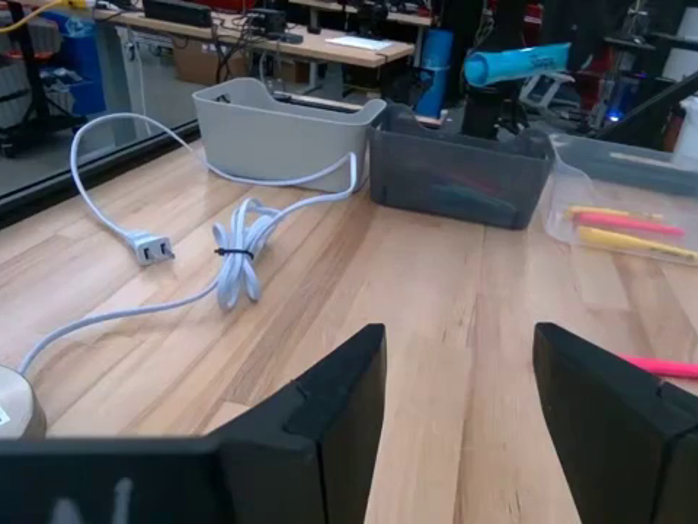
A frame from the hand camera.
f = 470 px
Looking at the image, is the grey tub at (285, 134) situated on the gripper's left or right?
Left for the grey tub at (285, 134).
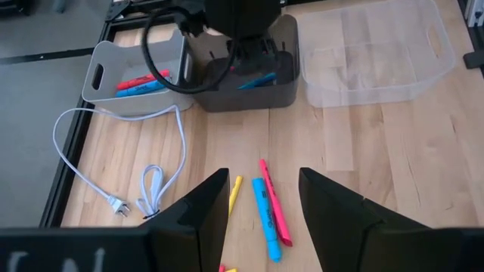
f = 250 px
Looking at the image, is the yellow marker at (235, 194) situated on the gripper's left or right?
Left for the yellow marker at (235, 194).
